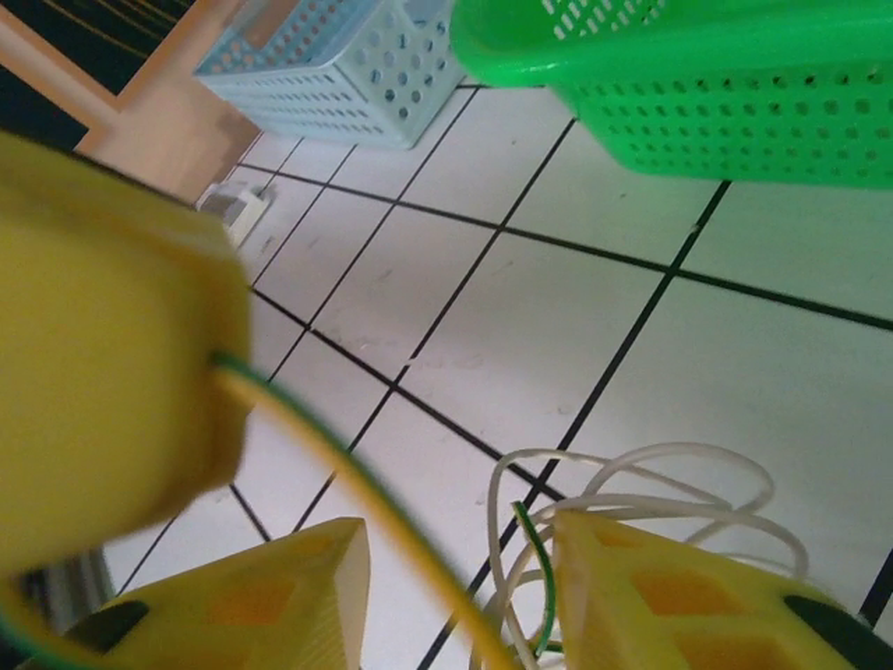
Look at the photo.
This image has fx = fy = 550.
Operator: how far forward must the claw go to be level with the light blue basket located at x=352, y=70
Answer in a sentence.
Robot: Projected onto the approach axis, the distance from the fingertips to the light blue basket located at x=352, y=70 comes to 299 millimetres.
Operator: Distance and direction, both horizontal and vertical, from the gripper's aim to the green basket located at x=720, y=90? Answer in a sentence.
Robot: The gripper is lined up with the green basket located at x=720, y=90 once it moves 79 millimetres to the right and 67 millimetres up.
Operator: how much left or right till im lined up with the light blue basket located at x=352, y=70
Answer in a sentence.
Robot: Centering the tool tip on the light blue basket located at x=352, y=70 calls for a sideways translation of 60 millimetres to the left.
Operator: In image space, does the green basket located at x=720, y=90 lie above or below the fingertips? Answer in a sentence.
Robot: The green basket located at x=720, y=90 appears above the fingertips in the picture.
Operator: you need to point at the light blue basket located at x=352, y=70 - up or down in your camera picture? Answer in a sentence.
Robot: For the fingers to point right at the light blue basket located at x=352, y=70, the wrist-cam view says move up.
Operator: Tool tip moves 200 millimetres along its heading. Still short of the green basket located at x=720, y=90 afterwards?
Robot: No
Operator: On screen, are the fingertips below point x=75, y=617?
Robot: No.
